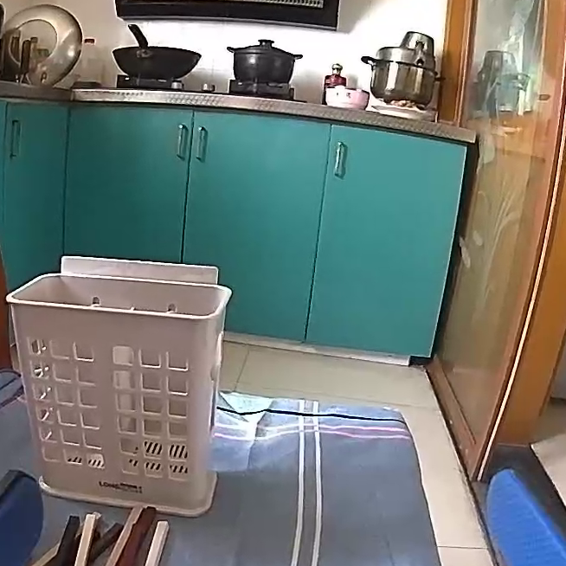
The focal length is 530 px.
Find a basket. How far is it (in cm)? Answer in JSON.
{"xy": [118, 346], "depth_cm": 31.7}
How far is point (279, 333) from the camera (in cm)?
171.3
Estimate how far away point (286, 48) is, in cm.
182.5
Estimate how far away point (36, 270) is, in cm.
150.8
